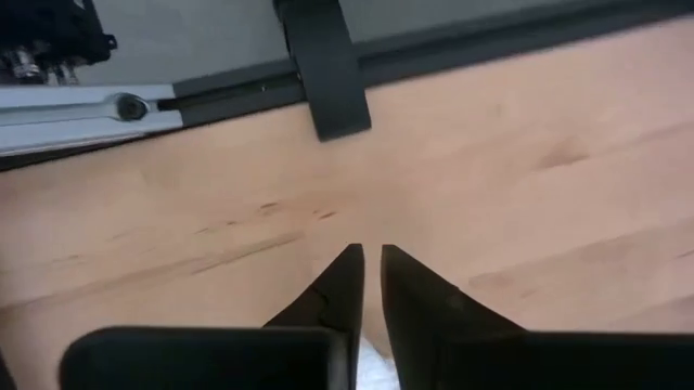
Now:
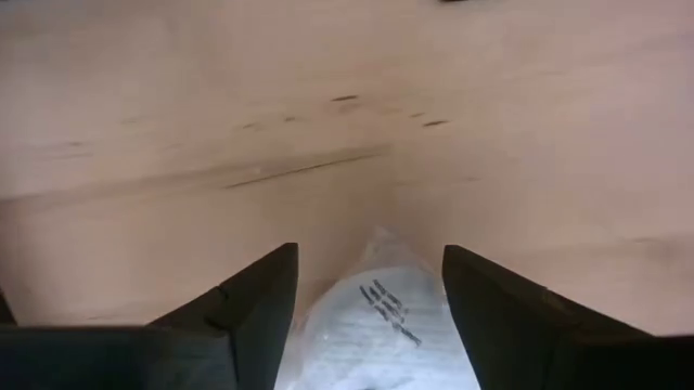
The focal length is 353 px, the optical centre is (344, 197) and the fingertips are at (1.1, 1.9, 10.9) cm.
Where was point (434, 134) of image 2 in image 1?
[328, 222]
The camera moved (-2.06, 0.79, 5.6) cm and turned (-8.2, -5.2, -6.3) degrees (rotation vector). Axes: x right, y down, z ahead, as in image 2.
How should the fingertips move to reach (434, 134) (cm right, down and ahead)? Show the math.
Match in image 1: (328, 222)
Lens distortion: small
Corrected for the turn = (328, 222) rotated by (8.2, 5.2, 6.3) degrees = (360, 171)
Shift in x = 360 − 434 = -74 px
Pixels from centre = 360 − 344 = 16 px
Depth = (focal length × move right − pixels from centre × move ahead) ÷ shift = (353 × (-2.06) − 16 × 5.6) ÷ (-74) = (-727.18 − 89.6) ÷ (-74) = -816.78 ÷ (-74) = 11.0 cm
Right of the camera = (x − centre x) × depth ÷ focal length = (434 − 344) × 11.0 ÷ 353 = 2.8 cm
Down from the camera = (y − centre y) × depth ÷ focal length = (134 − 197) × 11.0 ÷ 353 = -2.0 cm
From the fingertips = (right, down, depth) − fingertips = (2.8, -2.0, 11.0) − (1.1, 1.9, 10.9) = (1.7, -3.9, 0.1) cm
Between the fingers? no
